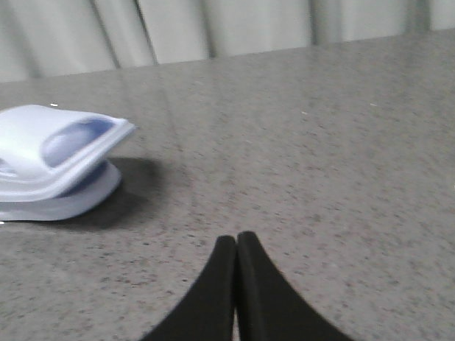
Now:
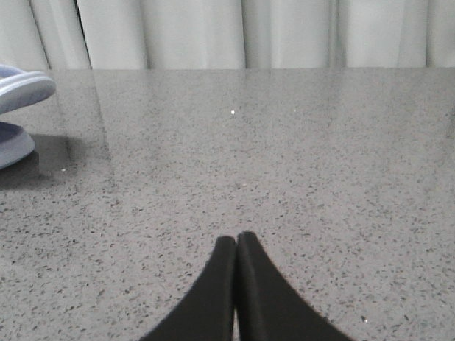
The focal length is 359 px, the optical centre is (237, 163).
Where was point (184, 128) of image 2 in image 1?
[255, 139]
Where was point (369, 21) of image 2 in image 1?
out of view
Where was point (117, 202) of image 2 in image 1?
[202, 243]
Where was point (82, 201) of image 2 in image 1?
[170, 241]
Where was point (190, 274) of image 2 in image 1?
hidden
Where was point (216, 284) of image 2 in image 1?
on the gripper
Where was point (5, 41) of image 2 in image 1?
[76, 47]
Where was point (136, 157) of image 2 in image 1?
[213, 183]
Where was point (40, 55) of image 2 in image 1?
[109, 56]
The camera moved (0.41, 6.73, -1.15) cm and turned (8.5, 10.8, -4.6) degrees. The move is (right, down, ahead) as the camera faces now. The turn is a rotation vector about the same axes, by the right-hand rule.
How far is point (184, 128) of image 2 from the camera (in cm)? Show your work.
Same point in image 1: (255, 139)
Lens distortion: small
With the camera's turn undone = (255, 139) rotated by (-8.5, -10.8, 4.6) degrees = (187, 191)
Disparity in y = 191 - 128 = 63 px
Pixels from centre = 191 - 163 = 28 px
Depth = (focal length · move down - pixels from centre · move ahead) / disparity = (359 · 6.73 - 28 · (-1.15)) / 63 = (2416.07 - (-32.2)) / 63 = 2448.27 / 63 = 38.9 cm
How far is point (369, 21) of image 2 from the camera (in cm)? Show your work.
Same point in image 1: out of view, so can't triangulate
Depth by eye ≈ 56.4 cm
